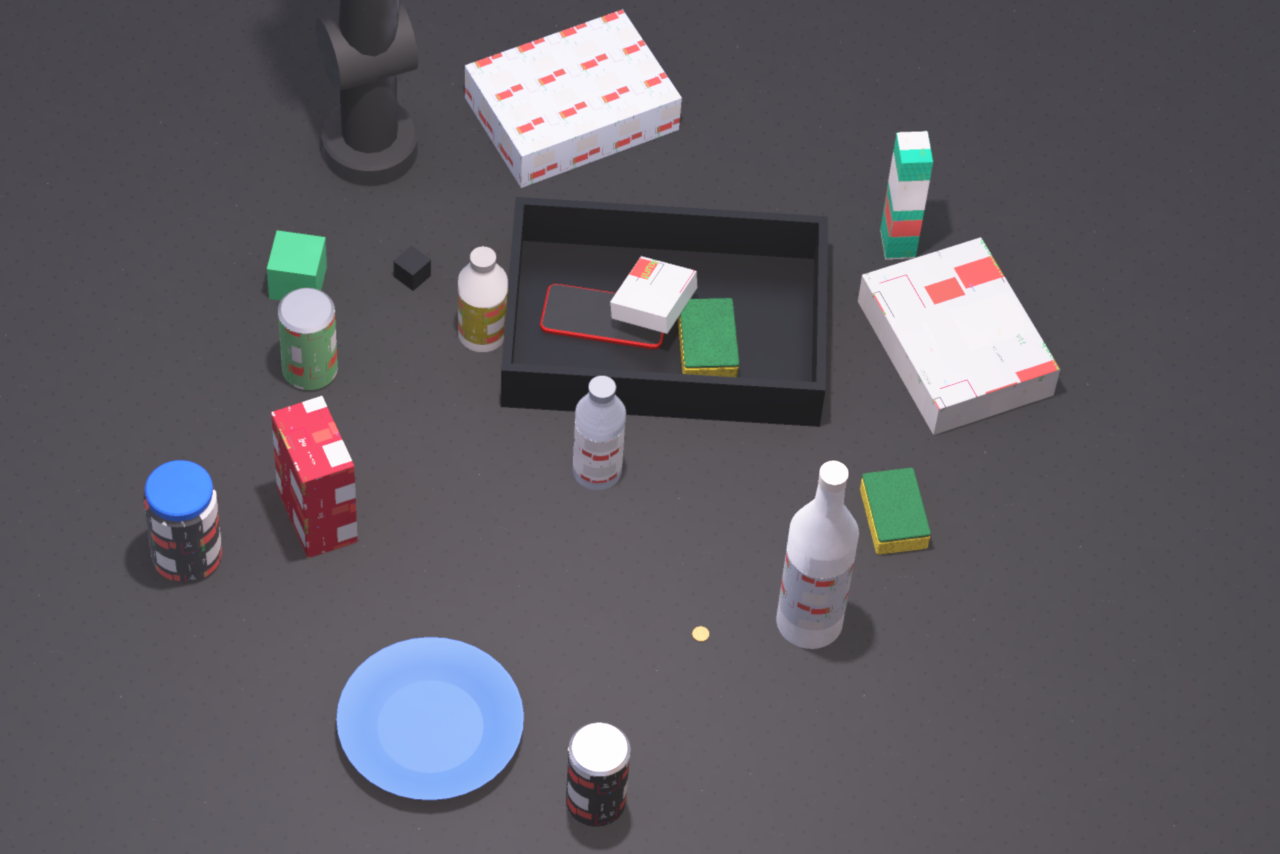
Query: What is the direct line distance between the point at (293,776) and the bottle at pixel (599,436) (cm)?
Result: 52
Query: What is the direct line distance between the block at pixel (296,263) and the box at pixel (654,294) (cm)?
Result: 43
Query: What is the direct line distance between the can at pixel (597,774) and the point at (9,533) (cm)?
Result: 77
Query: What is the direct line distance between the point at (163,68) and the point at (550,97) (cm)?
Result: 50
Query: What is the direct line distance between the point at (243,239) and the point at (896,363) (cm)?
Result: 81
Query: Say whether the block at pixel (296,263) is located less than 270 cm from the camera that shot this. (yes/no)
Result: no
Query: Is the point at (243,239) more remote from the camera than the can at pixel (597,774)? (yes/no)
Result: yes
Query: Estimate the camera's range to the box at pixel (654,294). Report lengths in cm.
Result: 400
